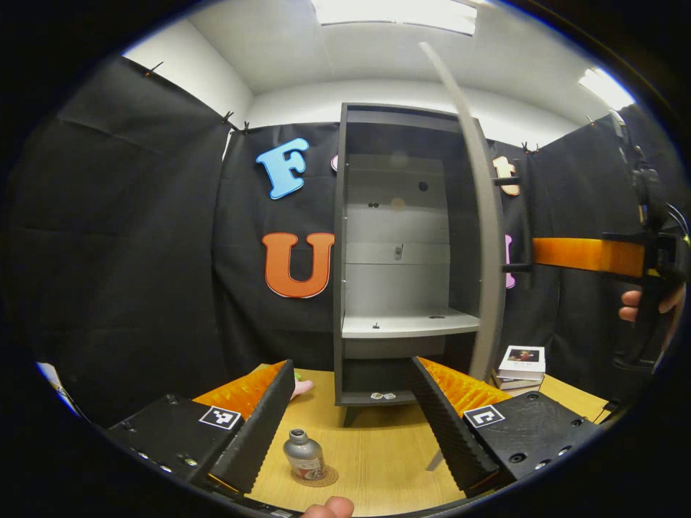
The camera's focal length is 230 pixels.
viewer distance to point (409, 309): 681mm
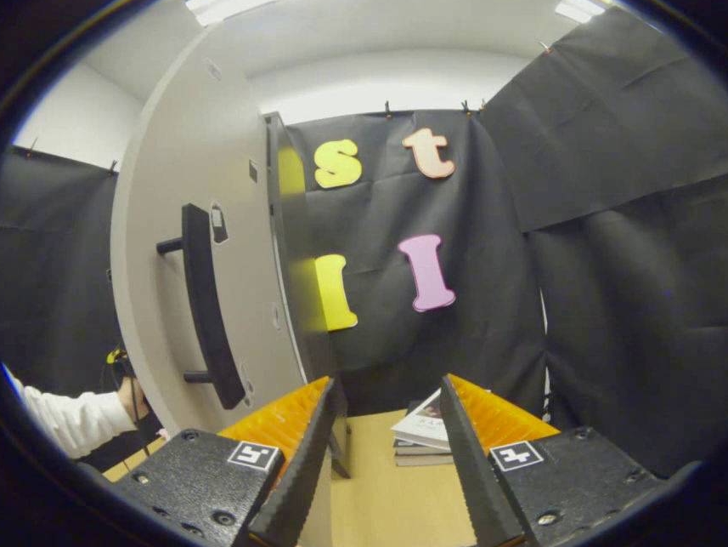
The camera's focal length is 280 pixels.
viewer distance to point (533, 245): 410mm
